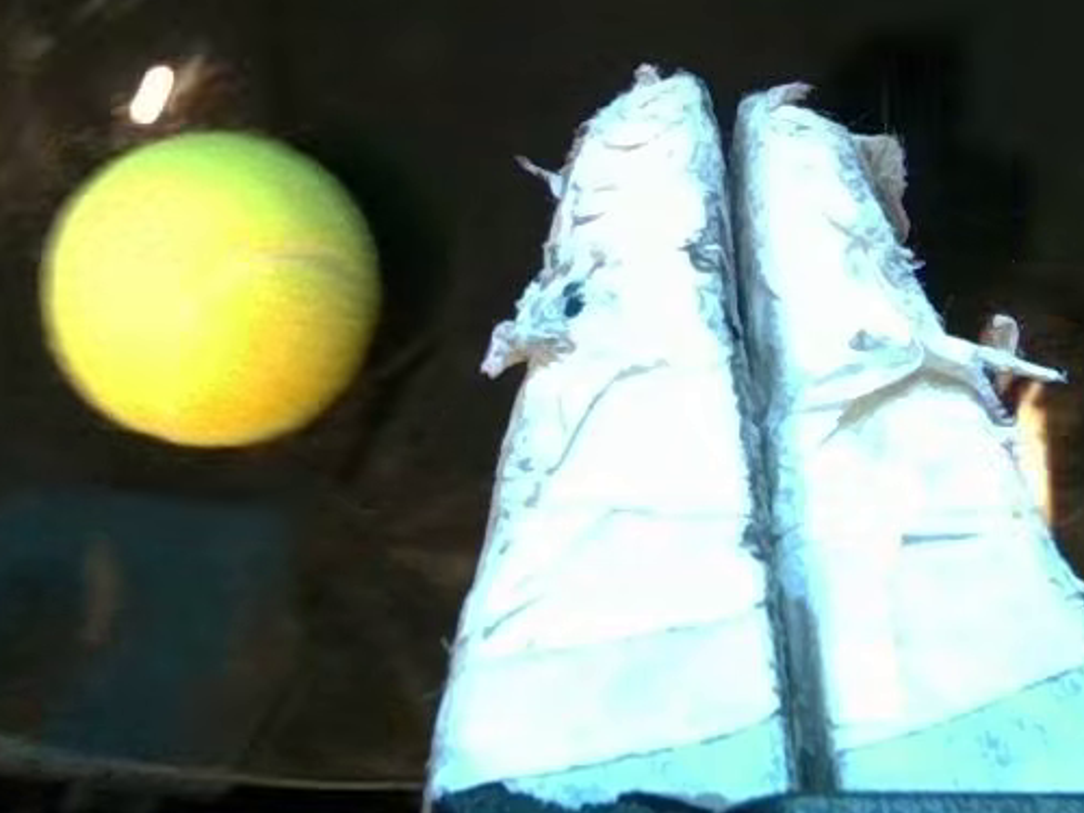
The camera is separated from the tennis ball by 268 mm.
The true width of the tennis ball is 69 mm.
